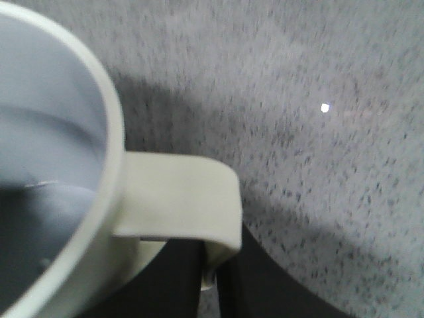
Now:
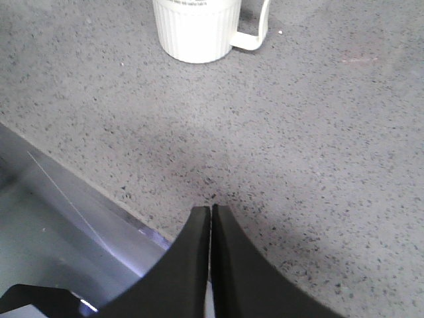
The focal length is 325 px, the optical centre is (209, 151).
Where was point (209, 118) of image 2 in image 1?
out of view
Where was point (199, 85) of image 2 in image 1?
out of view
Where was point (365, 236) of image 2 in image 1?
out of view
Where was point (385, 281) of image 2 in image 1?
out of view
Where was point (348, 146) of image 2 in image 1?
out of view
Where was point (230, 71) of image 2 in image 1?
out of view
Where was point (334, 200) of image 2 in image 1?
out of view
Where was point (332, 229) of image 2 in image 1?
out of view
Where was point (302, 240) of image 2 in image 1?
out of view
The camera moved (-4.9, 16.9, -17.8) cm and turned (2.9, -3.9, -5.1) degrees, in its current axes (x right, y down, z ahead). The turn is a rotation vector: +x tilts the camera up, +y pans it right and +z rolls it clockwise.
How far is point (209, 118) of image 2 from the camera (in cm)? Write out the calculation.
In image 1: out of view, so can't triangulate
Depth ≈ 27.7 cm
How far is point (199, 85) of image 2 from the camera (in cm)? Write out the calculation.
In image 1: out of view, so can't triangulate
Depth ≈ 29.6 cm
